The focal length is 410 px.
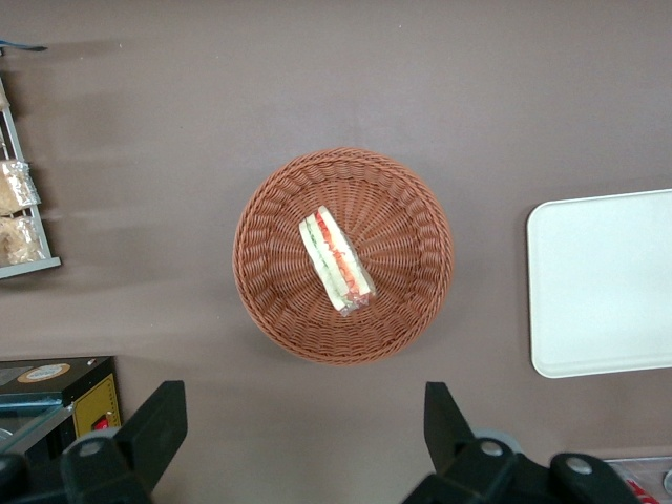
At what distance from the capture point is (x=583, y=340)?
2.002 feet

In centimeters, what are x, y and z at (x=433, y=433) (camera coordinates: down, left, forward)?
(5.8, -3.1, 13.4)

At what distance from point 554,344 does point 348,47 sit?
1.726 ft

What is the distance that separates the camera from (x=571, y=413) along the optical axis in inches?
24.76

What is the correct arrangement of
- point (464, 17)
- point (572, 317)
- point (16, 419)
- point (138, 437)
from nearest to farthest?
point (138, 437)
point (16, 419)
point (464, 17)
point (572, 317)

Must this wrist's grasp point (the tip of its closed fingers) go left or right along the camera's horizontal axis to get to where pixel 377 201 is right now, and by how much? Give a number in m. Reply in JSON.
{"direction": "right", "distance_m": 0.066}

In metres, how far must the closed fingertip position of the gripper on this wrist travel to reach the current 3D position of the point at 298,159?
0.404

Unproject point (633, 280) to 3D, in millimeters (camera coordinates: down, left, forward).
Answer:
(35, -435, 597)

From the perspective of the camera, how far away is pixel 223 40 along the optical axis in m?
0.555

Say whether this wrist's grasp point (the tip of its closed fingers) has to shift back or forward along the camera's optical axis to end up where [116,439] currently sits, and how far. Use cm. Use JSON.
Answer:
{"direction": "back", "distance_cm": 5.0}

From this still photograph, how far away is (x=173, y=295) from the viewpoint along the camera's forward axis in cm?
60.7

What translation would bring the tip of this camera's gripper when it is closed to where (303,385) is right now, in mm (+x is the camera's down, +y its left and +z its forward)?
(145, 42, 463)

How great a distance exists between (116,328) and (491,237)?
578 mm

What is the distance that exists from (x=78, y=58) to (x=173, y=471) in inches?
24.96

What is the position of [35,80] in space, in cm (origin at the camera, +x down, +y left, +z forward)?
(-24.7, 42.3, 56.5)

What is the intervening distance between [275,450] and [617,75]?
743 mm

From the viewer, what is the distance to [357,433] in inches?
25.07

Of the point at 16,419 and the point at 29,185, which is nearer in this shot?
the point at 16,419

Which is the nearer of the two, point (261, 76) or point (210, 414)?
point (261, 76)

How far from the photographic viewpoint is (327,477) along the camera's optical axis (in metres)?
0.648

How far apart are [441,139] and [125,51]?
454 millimetres

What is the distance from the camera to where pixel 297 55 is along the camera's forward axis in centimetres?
55.6

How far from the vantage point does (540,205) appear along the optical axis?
58.0 cm

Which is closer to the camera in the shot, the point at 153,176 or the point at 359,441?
the point at 153,176

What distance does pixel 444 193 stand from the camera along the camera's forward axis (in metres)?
0.582

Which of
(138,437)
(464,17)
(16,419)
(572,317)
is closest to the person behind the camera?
(138,437)

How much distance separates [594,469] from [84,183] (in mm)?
669
